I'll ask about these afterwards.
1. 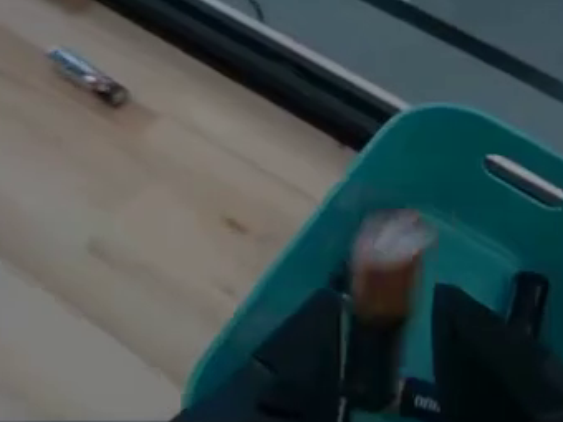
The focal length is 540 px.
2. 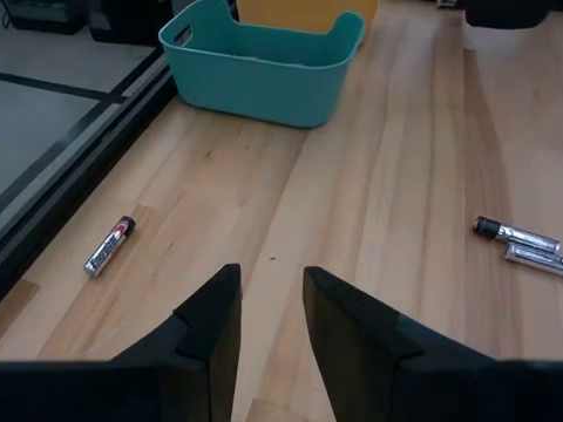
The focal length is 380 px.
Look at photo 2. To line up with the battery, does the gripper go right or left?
Left.
